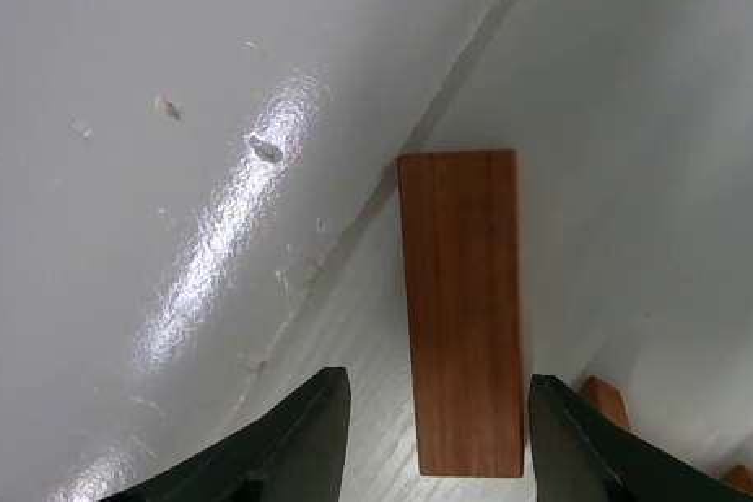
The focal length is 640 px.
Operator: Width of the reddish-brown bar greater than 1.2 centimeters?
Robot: yep
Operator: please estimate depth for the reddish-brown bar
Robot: Around 16.7 centimeters.
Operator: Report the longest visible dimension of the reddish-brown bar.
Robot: It measures roughly 8.8 centimeters.
